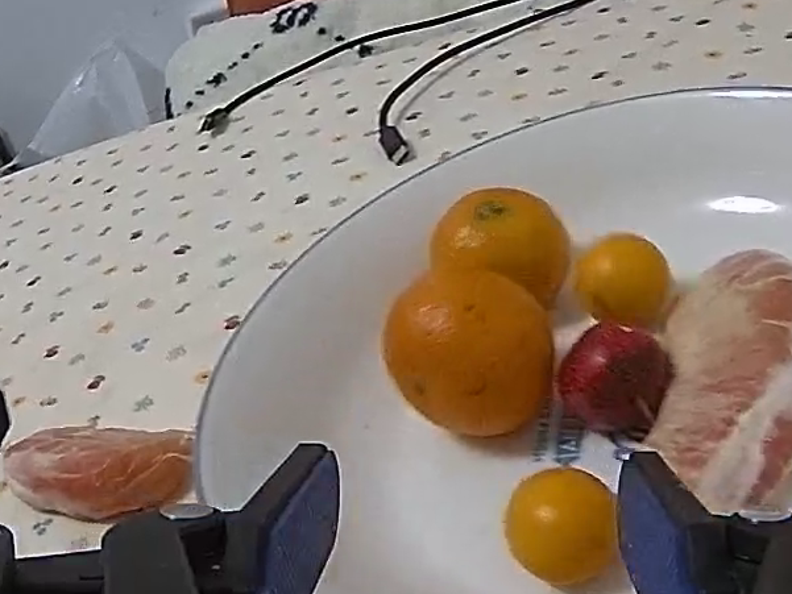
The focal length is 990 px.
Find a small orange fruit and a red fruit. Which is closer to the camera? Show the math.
Small orange fruit: pixel (560, 524), depth ≈ 19.2 cm
Red fruit: pixel (613, 376), depth ≈ 22.5 cm
Comparison: 19.2 < 22.5
Closer to the camera: small orange fruit
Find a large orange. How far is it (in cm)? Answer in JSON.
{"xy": [468, 349], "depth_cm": 23.3}
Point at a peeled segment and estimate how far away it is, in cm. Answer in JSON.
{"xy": [103, 472], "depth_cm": 26.2}
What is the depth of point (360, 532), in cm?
22.4
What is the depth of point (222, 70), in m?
0.889
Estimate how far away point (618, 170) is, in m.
0.301
